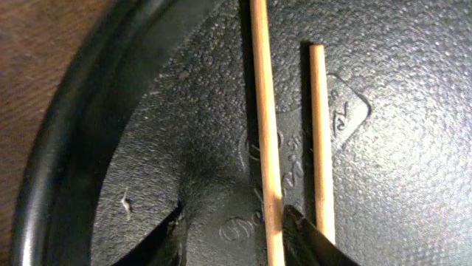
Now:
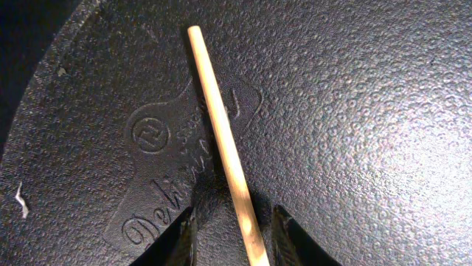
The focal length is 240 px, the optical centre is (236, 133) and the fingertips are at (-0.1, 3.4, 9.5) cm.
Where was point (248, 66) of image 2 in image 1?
[365, 82]
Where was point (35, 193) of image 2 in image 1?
[139, 197]
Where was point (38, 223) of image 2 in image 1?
[140, 224]
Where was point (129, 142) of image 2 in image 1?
[242, 149]
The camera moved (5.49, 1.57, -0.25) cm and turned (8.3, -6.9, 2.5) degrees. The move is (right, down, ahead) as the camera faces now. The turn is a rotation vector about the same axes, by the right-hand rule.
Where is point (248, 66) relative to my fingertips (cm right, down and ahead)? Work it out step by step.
In image 1: (365, 82)
Lens distortion: small
Without the rotation = (365, 82) rotated by (-8.3, 6.9, -2.5) degrees = (400, 109)
Shift in x = 400 - 248 = 152 px
Pixels from centre = 400 - 236 = 164 px
Depth = (focal length * move right - pixels from centre * move ahead) / shift = (240 * 5.49 - 164 * (-0.25)) / 152 = (1317.6 - (-41)) / 152 = 1358.6 / 152 = 8.9 cm
Right of the camera = (x - centre x) * depth / focal length = (248 - 236) * 8.9 / 240 = 0.4 cm
Down from the camera = (y - centre y) * depth / focal length = (66 - 133) * 8.9 / 240 = -2.5 cm
Offset = (right, down, depth) - fingertips = (0.4, -2.5, 8.9) - (-0.1, 3.4, 9.5) = (0.5, -5.9, -0.6) cm
Between the fingers? no
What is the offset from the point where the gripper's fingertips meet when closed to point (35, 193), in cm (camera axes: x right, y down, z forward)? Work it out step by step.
In image 1: (139, 197)
Lens distortion: small
Without the rotation = (139, 197) rotated by (-8.3, 6.9, -2.5) degrees = (171, 236)
Shift in x = 171 - 35 = 136 px
Pixels from centre = 171 - 236 = -65 px
Depth = (focal length * move right - pixels from centre * move ahead) / shift = (240 * 5.49 - (-65) * (-0.25)) / 136 = (1317.6 - 16.25) / 136 = 1301.35 / 136 = 9.6 cm
Right of the camera = (x - centre x) * depth / focal length = (35 - 236) * 9.6 / 240 = -8.0 cm
Down from the camera = (y - centre y) * depth / focal length = (193 - 133) * 9.6 / 240 = 2.4 cm
Offset = (right, down, depth) - fingertips = (-8.0, 2.4, 9.6) - (-0.1, 3.4, 9.5) = (-7.9, -1.0, 0.1) cm
Between the fingers? no
